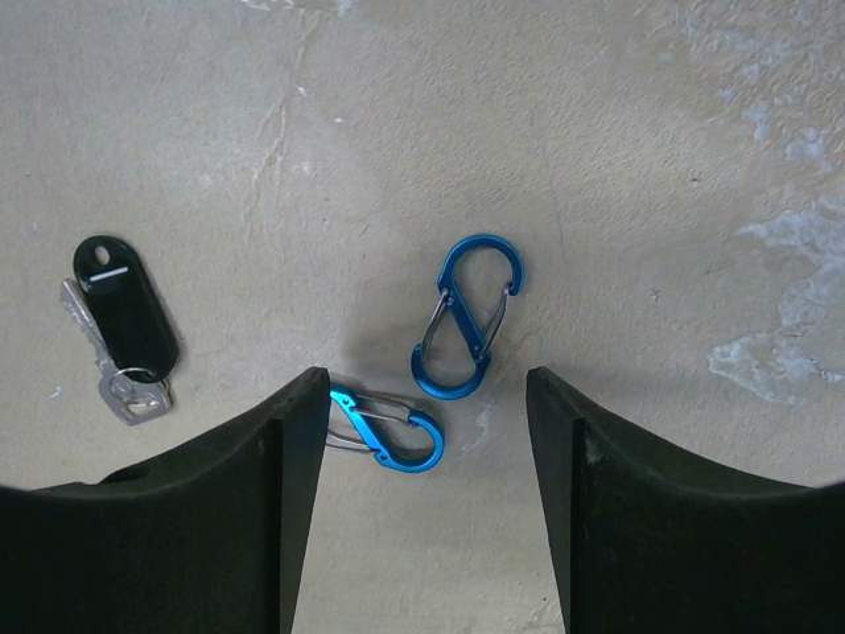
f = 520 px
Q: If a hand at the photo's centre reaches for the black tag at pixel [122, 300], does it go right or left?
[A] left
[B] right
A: A
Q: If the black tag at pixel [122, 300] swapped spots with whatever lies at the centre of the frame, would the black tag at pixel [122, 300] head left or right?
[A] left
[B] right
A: B
